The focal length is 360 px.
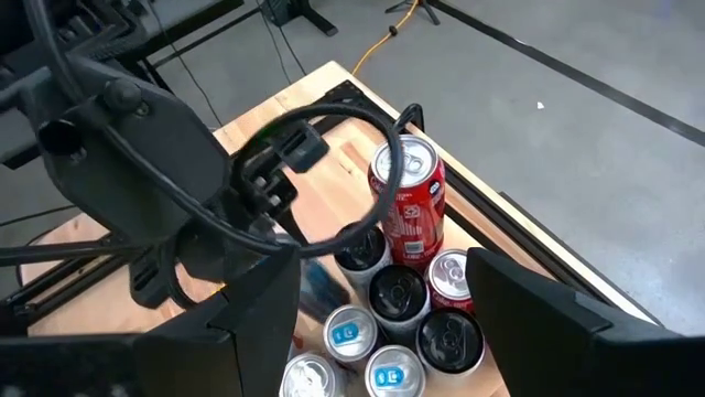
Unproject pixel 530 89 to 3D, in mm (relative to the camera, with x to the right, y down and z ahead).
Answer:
(885, -562, 1836)

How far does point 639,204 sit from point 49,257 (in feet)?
5.98

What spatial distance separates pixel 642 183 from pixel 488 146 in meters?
0.63

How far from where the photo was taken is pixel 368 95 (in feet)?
2.43

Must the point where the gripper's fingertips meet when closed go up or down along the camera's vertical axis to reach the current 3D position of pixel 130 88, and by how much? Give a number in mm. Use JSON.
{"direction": "up", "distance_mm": 62}

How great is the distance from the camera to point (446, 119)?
1.82m

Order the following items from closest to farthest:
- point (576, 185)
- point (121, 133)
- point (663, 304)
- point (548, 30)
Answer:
point (121, 133) → point (663, 304) → point (576, 185) → point (548, 30)

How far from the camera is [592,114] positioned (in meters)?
1.69

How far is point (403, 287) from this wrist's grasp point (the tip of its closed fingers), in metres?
0.23

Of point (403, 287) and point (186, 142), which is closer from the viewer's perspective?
point (186, 142)

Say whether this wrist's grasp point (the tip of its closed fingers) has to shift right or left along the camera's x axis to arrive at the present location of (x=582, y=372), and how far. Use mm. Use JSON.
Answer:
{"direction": "right", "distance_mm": 27}

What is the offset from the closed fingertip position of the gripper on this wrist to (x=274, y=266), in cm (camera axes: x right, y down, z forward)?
(-3.1, -0.2, -2.2)

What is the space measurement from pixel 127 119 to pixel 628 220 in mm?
1695

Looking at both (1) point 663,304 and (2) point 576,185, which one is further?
(2) point 576,185

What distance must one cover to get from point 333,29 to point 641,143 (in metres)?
1.90

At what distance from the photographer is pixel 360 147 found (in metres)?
0.69

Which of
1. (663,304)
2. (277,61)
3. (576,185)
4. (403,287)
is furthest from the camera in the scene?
(277,61)

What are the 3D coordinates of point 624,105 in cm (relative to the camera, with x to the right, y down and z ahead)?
(126.0, -44.4, 168.1)

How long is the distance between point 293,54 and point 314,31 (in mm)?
268

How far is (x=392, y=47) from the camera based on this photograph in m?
2.22

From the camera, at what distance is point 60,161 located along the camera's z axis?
5.22 inches

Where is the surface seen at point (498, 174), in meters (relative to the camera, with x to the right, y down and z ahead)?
(0.623, -0.106, 1.595)

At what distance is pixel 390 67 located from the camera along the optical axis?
2122 mm

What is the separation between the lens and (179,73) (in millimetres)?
2481

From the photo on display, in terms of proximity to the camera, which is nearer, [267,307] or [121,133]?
[267,307]

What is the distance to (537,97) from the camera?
179.7cm

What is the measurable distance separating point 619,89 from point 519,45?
57.9cm
